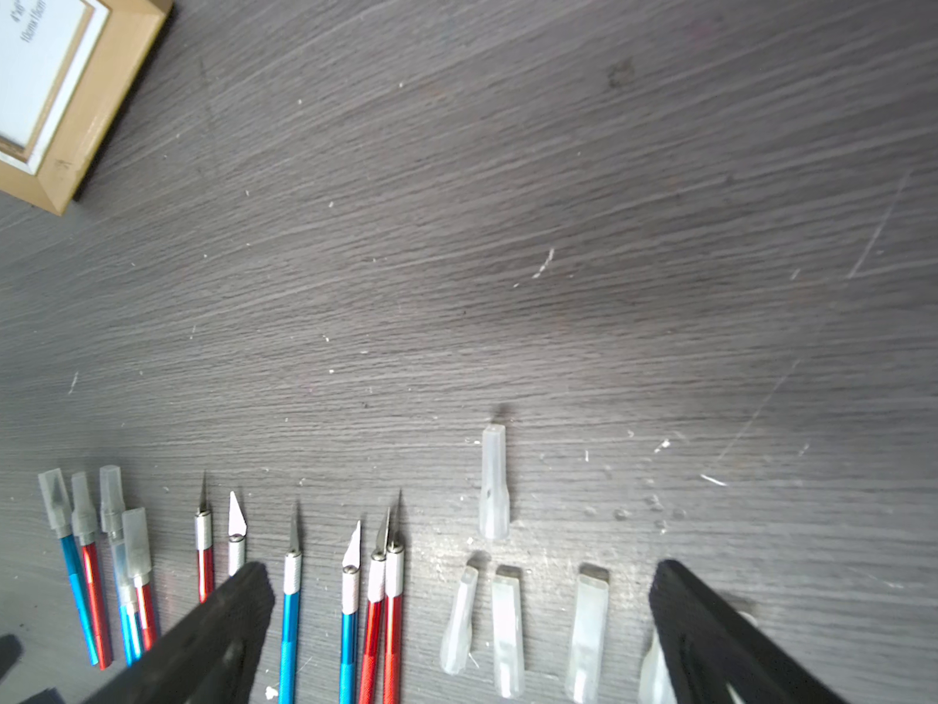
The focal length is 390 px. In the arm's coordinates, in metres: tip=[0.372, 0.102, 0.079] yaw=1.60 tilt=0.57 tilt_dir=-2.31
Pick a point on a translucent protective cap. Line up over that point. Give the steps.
Translucent protective cap: pixel (494, 467)
Spot straight below the gripper: (544, 480)
Offset right in the image ≈ -0.017 m
Offset up in the image ≈ 0.005 m
Image right, in the arm's axes = (cos(yaw), sin(yaw)) = (cos(1.60), sin(1.60)) = (-0.029, 1.000)
Image up, in the arm's axes = (-sin(yaw), cos(yaw)) = (-1.000, -0.029)
Move = offset right × image right + offset up × image up = -0.017 × (-0.029, 1.000) + 0.005 × (-1.000, -0.029) = (-0.005, -0.017) m
Target = tip + move = (0.372, 0.102) + (-0.005, -0.017) = (0.367, 0.085) m
Distance to move = √((-0.005)² + (-0.017)²) = 0.018 m
Lined up before the move (within 0.02 m)? 0.018 < 0.02, so yes
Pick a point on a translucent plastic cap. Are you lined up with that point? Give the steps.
Translucent plastic cap: pixel (52, 485)
Spot straight below the gripper: (544, 480)
Offset right in the image ≈ -0.378 m
Offset up in the image ≈ -0.062 m
Image right, in the arm's axes = (cos(yaw), sin(yaw)) = (cos(1.60), sin(1.60)) = (-0.029, 1.000)
Image up, in the arm's axes = (-sin(yaw), cos(yaw)) = (-1.000, -0.029)
Move = offset right × image right + offset up × image up = -0.378 × (-0.029, 1.000) + (-0.062) × (-1.000, -0.029) = (0.073, -0.376) m
Target = tip + move = (0.372, 0.102) + (0.073, -0.376) = (0.445, -0.274) m
Distance to move = √(0.073² + (-0.376)²) = 0.383 m
Lined up (within 0.02 m)? 0.383 ≥ 0.02, so no
